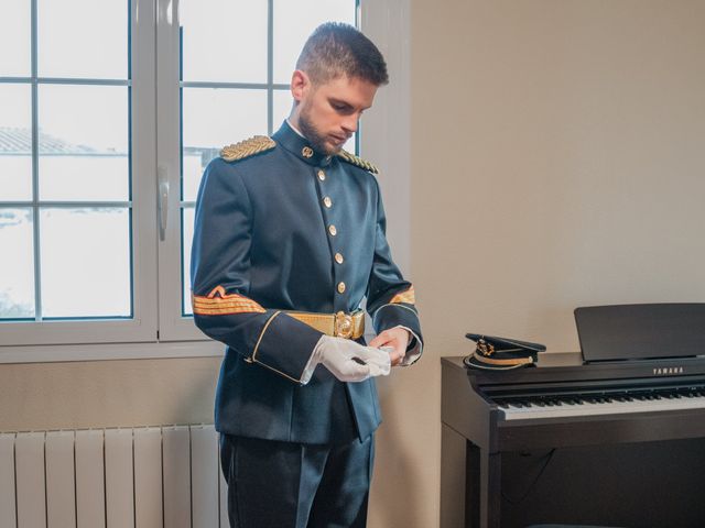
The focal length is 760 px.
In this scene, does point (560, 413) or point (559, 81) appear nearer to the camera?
point (560, 413)

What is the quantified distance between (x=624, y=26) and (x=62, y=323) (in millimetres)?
2012

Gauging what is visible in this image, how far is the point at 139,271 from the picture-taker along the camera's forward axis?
2.26 m

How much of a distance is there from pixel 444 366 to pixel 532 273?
1.44 feet

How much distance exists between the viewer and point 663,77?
2.55m

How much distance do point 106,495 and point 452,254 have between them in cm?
126

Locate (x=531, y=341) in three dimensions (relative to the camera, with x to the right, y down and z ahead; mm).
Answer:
(589, 256, 2500)

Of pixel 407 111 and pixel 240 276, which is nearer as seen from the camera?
pixel 240 276

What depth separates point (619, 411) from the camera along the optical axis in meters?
2.09

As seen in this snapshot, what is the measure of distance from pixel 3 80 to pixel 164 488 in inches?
50.5

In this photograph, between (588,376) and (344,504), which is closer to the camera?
(344,504)

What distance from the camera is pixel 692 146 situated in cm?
259

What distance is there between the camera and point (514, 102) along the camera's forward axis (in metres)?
2.44

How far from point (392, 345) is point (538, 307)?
107 cm

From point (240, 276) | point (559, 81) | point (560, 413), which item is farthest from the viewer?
point (559, 81)

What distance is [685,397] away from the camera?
2.22m

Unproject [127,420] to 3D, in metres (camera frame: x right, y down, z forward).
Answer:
(-0.66, 0.46, 2.24)

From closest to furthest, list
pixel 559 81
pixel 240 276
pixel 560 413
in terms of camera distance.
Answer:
pixel 240 276
pixel 560 413
pixel 559 81

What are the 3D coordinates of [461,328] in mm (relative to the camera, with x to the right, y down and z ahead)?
(349, 207, 2445)

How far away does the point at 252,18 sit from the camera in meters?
2.33

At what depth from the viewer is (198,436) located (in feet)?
7.18

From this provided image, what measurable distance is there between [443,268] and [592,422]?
0.66 m

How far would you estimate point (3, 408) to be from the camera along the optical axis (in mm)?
2189
